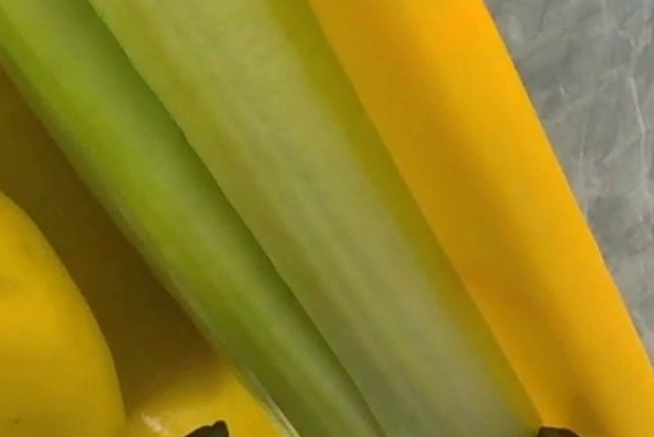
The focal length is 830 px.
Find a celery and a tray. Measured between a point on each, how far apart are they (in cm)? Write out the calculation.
Celery: at (241, 174), depth ≈ 10.7 cm
Tray: at (508, 268), depth ≈ 11.7 cm
Gap across the image ≈ 3.7 cm
Depth gap = 11.7 - 10.7 = 1.0 cm
Distance = sqrt(gap across the image^2 + depth gap^2) = sqrt(3.7^2 + 1.0^2) = 3.8 cm
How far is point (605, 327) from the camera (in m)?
0.122
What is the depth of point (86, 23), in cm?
9.9
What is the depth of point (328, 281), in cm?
11.6
